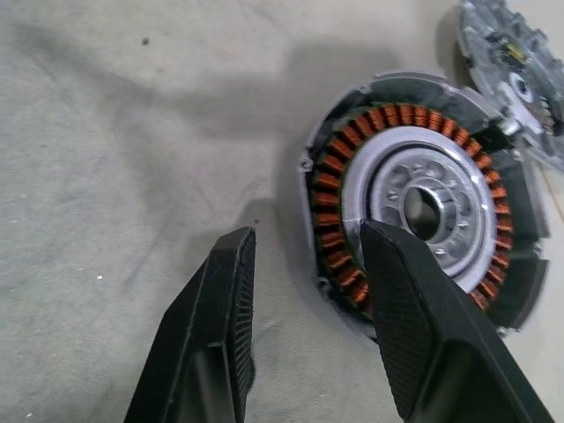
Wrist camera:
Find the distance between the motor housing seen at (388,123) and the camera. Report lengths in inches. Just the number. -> 5.0
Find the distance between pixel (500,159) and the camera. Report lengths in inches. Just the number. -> 5.8
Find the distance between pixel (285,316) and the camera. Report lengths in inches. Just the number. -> 4.6
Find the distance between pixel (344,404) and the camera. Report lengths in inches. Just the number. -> 4.5
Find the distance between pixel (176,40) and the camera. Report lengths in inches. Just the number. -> 5.0
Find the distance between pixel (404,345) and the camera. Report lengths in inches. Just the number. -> 2.7
